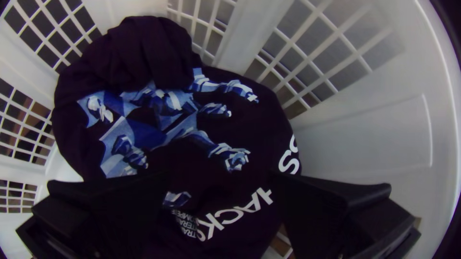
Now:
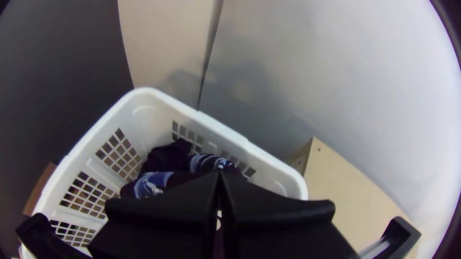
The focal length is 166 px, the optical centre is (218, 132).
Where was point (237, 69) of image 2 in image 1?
out of view
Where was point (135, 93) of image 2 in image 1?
out of view
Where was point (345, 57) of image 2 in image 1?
out of view
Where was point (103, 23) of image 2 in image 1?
out of view
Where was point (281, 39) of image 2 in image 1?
out of view
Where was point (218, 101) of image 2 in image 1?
out of view
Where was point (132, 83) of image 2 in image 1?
out of view
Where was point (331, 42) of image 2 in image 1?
out of view
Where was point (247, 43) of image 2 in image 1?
out of view
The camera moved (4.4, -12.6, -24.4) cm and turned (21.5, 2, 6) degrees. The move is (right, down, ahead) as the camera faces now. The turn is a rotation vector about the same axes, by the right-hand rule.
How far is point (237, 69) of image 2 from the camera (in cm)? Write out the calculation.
Same point in image 1: out of view, so can't triangulate
Estimated depth ≈ 49.1 cm
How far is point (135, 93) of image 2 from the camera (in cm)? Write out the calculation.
Same point in image 1: out of view, so can't triangulate
Estimated depth ≈ 33.2 cm
